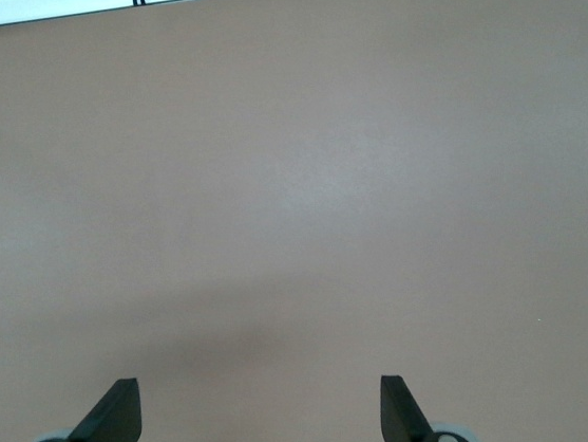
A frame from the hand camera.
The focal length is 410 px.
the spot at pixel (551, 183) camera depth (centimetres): 65.8
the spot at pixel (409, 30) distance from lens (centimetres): 66.2
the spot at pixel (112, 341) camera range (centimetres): 63.5
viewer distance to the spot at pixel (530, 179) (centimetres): 65.8
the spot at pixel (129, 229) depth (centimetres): 64.3
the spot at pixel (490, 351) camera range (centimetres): 64.6
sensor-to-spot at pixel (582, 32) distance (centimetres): 66.6
